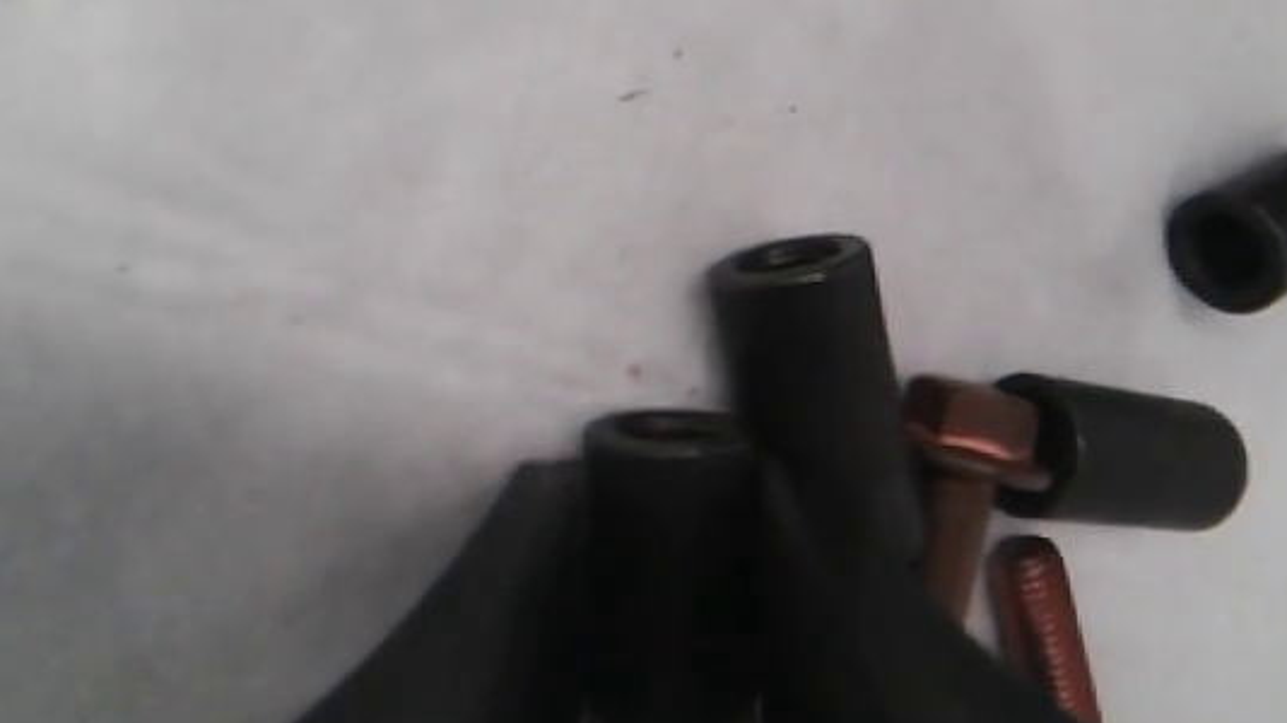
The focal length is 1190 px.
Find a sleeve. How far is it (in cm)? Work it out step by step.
Position in the image: (663, 615)
Edge pixels: (589, 598), (750, 598)
Apparent size = 750 - 589 = 161 px
Physical size ≈ 1.4 cm
Distance = focal length × physical size / apparent size = 1190 × 1.4 / 161 = 10.3 cm
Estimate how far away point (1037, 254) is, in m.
0.15
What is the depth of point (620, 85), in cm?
12.3
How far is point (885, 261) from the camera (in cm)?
14.1
